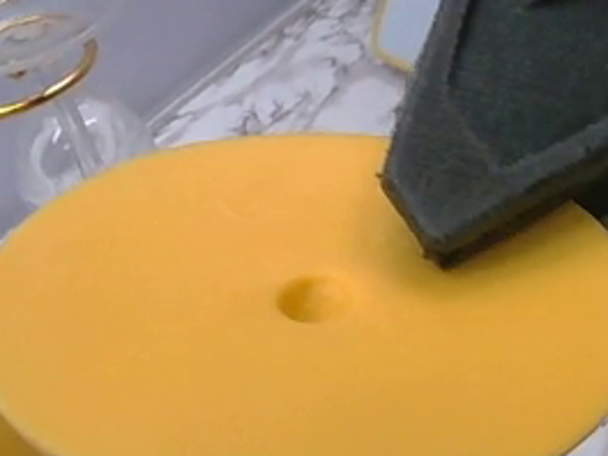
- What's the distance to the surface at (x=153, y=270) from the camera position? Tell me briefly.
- The surface at (x=153, y=270) is at a depth of 10.9 cm.
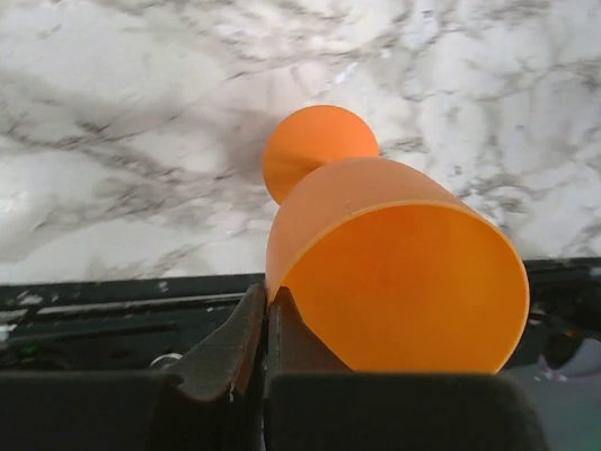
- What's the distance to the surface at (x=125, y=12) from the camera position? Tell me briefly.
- The surface at (x=125, y=12) is at a depth of 25.4 cm.
